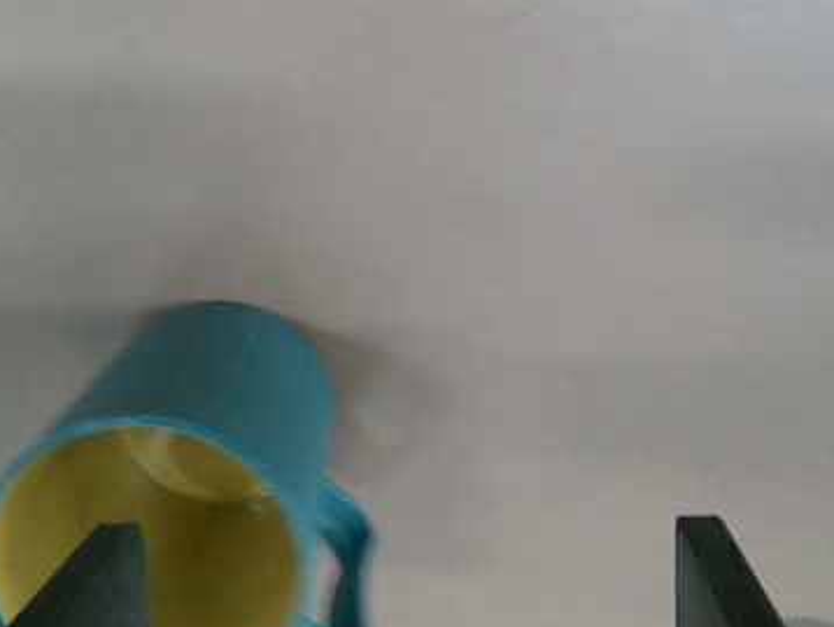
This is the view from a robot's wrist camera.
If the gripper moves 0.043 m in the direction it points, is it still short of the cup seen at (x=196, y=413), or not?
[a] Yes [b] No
a
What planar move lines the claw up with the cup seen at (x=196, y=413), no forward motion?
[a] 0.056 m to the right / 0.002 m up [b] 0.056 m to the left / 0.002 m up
b
